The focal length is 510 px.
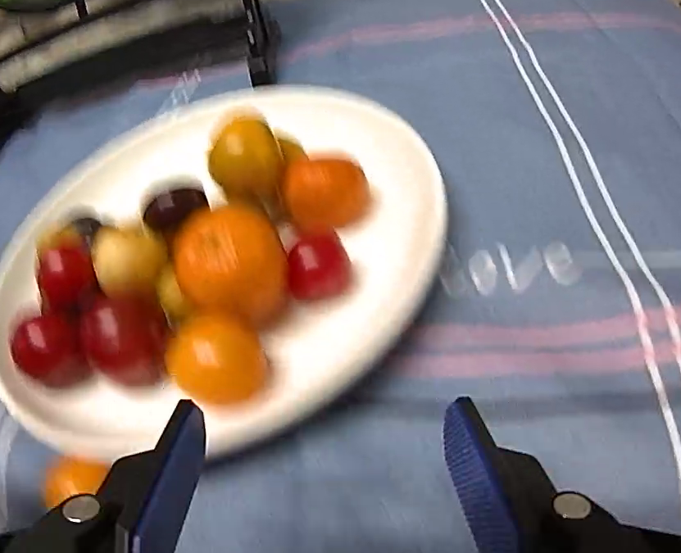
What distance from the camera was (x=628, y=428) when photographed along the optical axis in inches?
6.26

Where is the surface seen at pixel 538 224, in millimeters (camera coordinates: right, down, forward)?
(97, -25, 234)

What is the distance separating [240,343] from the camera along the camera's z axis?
0.189m

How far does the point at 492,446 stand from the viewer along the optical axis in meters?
0.097

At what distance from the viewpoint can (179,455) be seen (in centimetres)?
9.6

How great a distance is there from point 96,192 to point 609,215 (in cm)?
31.5

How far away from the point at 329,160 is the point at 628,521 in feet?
0.673

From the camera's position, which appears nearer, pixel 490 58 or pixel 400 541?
pixel 400 541

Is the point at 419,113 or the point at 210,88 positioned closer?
the point at 419,113

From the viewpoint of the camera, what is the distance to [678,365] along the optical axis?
0.547 feet

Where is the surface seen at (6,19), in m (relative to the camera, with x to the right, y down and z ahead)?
(-0.888, -0.696, 1.003)

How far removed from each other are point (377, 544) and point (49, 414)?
15.0 centimetres

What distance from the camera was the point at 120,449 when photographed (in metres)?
0.165

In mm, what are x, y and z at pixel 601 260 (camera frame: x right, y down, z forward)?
(120, -8, 210)

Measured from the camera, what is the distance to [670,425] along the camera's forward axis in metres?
0.154

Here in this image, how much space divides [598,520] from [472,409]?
1.76 inches

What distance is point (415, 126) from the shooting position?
31.2cm

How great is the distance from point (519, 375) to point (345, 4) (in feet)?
1.547

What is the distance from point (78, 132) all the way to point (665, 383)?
506mm

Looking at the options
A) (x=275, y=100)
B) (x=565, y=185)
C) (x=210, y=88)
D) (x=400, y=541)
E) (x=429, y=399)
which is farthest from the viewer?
(x=210, y=88)

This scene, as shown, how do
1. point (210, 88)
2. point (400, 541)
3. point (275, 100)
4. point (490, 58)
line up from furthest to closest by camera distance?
point (210, 88) → point (490, 58) → point (275, 100) → point (400, 541)

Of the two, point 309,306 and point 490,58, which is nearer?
point 309,306

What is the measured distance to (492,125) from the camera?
0.970ft
